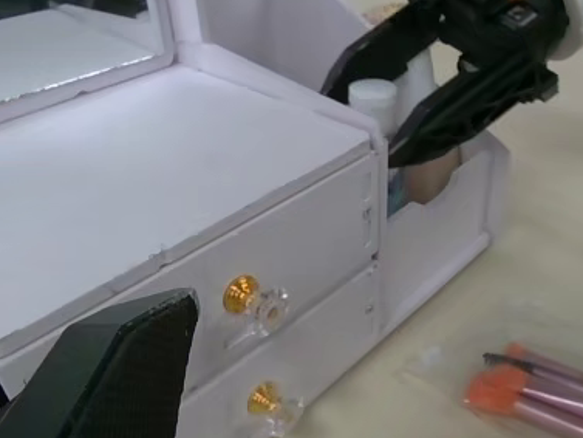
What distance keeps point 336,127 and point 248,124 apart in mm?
37

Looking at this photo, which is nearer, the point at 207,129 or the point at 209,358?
the point at 209,358

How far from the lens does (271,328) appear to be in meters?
0.23

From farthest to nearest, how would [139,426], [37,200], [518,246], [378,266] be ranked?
1. [518,246]
2. [378,266]
3. [37,200]
4. [139,426]

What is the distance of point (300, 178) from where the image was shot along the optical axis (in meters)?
0.22

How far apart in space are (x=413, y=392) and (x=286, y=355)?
0.252 feet

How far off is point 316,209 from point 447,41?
0.12 m

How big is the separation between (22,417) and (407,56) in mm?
267

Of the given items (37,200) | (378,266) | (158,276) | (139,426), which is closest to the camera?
(139,426)

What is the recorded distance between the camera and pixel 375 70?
299mm

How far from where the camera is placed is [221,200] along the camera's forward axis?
0.683 ft

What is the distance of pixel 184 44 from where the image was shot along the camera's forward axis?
0.31 metres

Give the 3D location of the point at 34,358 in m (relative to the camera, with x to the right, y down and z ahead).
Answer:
(-0.067, 0.037, 0.163)

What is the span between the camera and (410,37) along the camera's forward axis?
11.59 inches

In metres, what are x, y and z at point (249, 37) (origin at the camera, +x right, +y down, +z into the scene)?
(-0.026, -0.114, 0.398)

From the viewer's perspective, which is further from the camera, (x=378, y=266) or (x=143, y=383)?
(x=378, y=266)

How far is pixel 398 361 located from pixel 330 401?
1.67 inches

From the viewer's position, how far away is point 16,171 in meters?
0.24

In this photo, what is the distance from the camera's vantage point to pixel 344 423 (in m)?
0.27

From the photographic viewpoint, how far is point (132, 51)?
0.32m

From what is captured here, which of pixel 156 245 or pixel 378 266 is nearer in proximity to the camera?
pixel 156 245

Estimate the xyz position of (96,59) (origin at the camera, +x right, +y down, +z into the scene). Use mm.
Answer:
(-94, -77, 312)

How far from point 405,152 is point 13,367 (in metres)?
0.17
